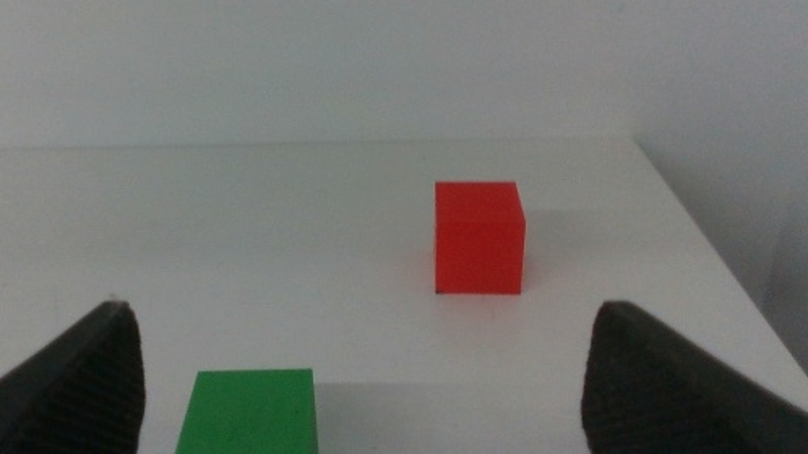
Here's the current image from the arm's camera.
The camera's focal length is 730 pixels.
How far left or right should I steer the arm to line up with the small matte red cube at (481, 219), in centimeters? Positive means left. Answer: -8.1
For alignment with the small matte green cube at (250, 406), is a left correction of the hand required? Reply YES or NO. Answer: YES.
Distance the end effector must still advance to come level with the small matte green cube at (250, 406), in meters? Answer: 0.142
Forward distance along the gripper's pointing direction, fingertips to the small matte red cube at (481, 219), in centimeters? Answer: 28.0
